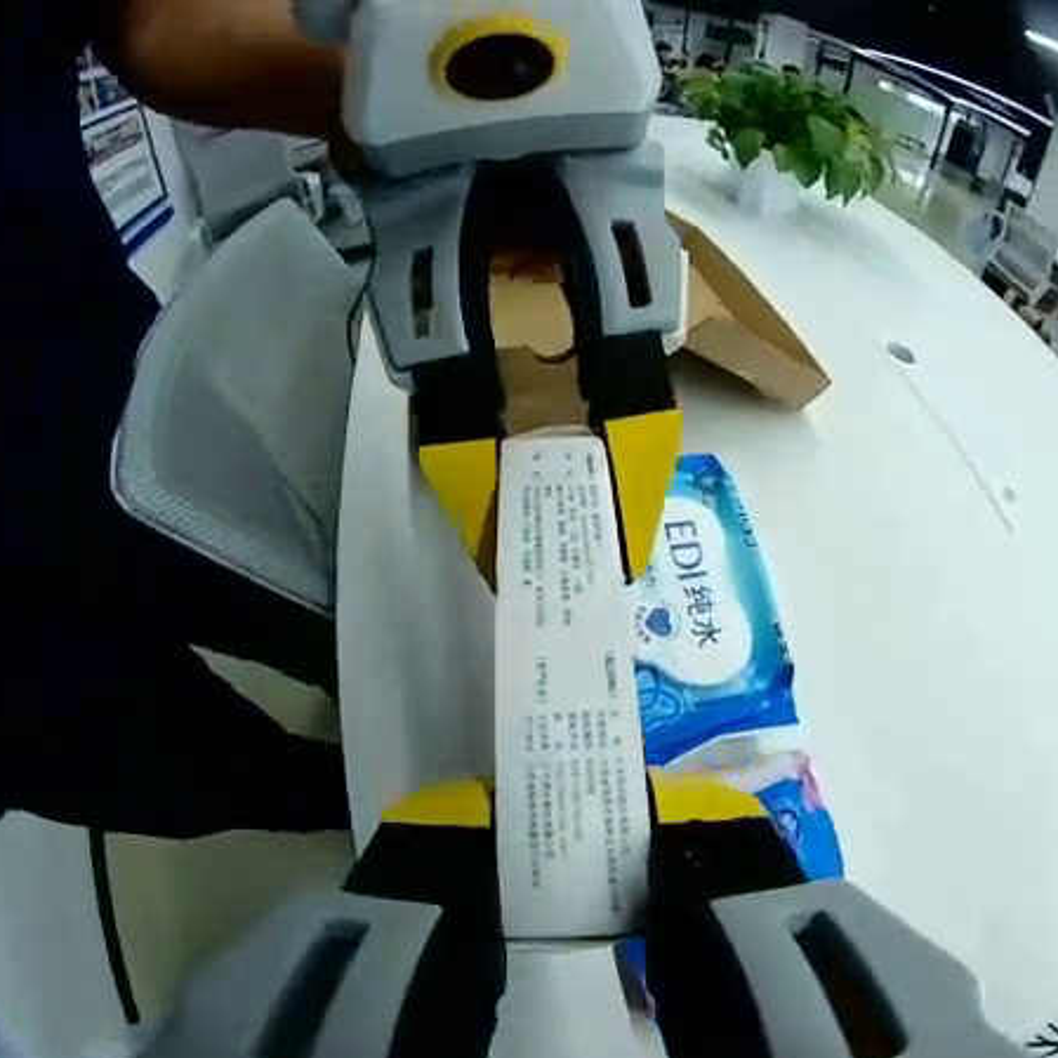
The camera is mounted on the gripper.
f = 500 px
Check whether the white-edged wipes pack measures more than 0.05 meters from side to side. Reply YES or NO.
NO

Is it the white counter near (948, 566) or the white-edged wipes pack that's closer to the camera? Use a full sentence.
Comparing the white counter and the white-edged wipes pack, the smaller distance from the camera belongs to the white-edged wipes pack.

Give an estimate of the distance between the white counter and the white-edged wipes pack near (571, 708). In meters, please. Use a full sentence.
The white-edged wipes pack lies at a distance from the white counter of about 0.370 meters.

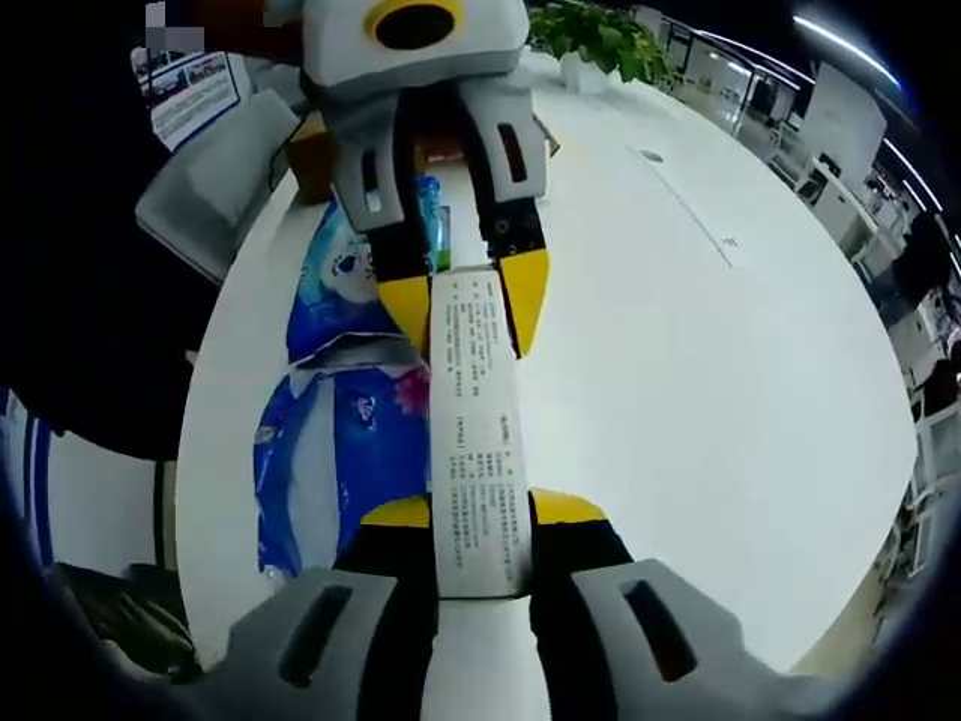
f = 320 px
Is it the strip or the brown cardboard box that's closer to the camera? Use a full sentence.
Comparing the strip and the brown cardboard box, the smaller distance from the camera belongs to the strip.

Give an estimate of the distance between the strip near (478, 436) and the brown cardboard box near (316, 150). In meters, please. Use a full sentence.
The brown cardboard box lies at a distance from the strip of about 0.344 meters.

